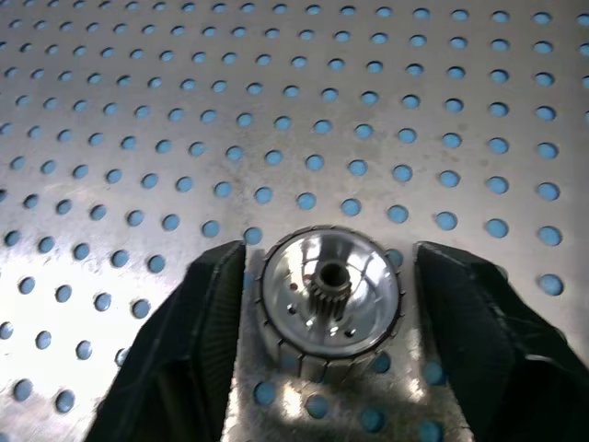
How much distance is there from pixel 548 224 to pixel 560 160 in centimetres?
2.4

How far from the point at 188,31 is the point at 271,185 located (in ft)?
0.285

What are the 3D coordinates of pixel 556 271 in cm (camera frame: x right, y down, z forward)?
(7.7, 1.4, 10.4)

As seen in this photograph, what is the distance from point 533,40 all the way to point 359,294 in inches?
4.88

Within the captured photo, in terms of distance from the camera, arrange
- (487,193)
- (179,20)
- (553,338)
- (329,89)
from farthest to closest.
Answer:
(179,20) → (329,89) → (487,193) → (553,338)

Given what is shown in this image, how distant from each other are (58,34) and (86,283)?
12.6 centimetres

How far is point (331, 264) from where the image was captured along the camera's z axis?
8.9cm

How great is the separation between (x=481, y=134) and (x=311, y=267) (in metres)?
0.079

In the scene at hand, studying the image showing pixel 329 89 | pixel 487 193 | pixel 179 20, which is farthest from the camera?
pixel 179 20

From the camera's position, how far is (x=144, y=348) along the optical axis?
0.063 metres

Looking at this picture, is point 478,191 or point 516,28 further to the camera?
point 516,28

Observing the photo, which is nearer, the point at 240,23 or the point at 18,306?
the point at 18,306

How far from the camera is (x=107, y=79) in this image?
0.153 meters

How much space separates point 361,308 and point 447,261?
0.024 meters

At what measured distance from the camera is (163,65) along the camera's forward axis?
0.152 metres

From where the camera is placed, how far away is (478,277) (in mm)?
75

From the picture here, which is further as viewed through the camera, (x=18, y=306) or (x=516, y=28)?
(x=516, y=28)

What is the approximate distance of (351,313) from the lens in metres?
0.088

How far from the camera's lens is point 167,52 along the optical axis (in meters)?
0.155

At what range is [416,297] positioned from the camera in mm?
106

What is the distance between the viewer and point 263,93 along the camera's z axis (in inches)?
5.52

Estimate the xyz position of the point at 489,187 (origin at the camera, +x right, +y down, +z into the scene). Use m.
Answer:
(0.064, -0.011, 0.116)

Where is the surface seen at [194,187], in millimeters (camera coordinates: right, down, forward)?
(-33, -12, 128)
